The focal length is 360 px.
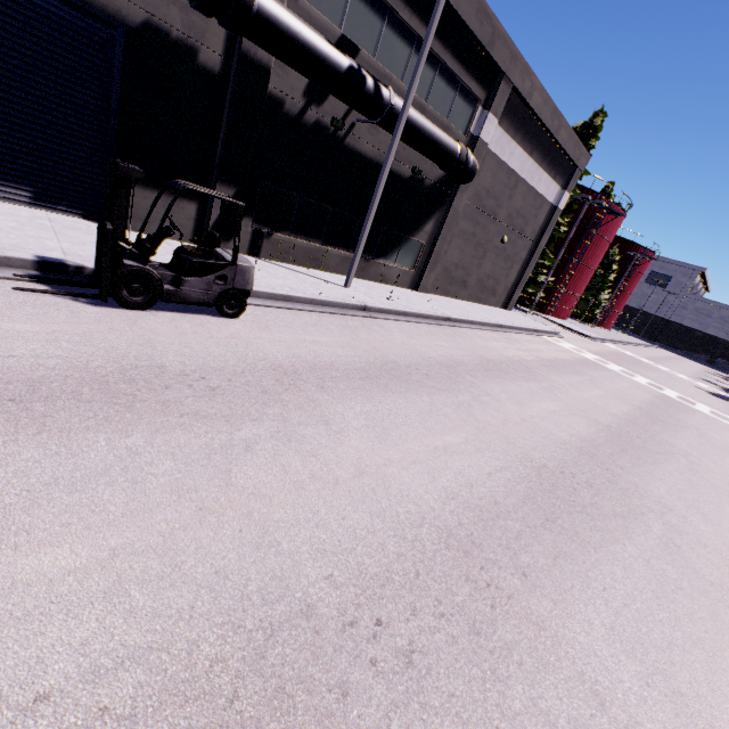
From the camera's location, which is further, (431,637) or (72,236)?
(72,236)

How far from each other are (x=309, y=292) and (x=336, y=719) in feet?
31.9

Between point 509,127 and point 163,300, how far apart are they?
18.9 metres

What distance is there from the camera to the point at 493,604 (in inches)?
131

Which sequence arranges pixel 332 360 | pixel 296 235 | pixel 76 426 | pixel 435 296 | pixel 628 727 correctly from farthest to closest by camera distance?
pixel 435 296 → pixel 296 235 → pixel 332 360 → pixel 76 426 → pixel 628 727

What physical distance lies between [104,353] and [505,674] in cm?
555

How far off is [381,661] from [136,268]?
634 centimetres

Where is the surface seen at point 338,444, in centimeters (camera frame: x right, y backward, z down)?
(-33, -476, 105)

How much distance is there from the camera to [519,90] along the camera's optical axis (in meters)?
16.8

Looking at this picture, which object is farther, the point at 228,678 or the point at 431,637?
the point at 431,637

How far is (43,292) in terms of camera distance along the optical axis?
560cm

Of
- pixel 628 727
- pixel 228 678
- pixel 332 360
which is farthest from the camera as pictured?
pixel 332 360

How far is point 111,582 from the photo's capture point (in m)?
2.44

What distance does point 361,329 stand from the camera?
33.0ft

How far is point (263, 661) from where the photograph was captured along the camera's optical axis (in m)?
2.33

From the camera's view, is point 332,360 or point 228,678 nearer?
point 228,678

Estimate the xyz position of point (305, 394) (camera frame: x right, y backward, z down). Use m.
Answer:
(-0.91, -5.67, 0.47)

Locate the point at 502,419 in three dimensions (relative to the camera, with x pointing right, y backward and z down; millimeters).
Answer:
(2868, -7555, 1145)

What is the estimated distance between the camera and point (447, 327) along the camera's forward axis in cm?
1459

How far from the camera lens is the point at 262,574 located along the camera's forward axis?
2842mm

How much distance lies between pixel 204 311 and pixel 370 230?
1018 centimetres

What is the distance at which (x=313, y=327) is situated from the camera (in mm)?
8812

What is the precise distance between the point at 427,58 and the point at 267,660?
57.5 feet
